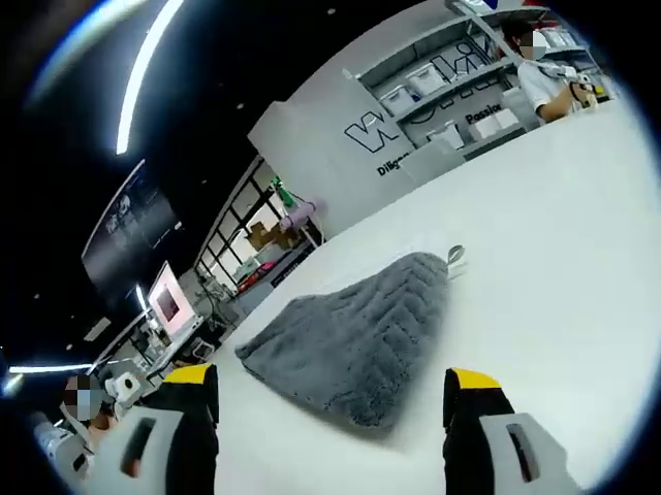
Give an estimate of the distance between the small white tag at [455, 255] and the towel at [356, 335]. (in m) around 0.153 m
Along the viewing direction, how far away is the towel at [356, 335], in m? around 0.195 m
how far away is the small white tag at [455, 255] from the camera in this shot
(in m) around 0.232 m
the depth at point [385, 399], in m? around 0.117 m
